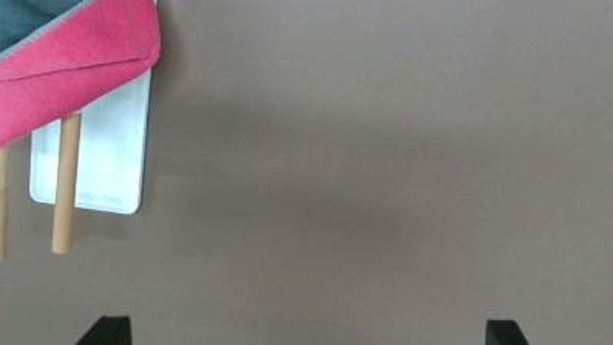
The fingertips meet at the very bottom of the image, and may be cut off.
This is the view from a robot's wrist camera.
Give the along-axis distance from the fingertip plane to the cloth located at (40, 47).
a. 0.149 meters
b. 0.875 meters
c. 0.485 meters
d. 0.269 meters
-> d. 0.269 meters
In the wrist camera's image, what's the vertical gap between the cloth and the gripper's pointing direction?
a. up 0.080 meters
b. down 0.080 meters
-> a. up 0.080 meters
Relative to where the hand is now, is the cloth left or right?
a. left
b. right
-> a. left
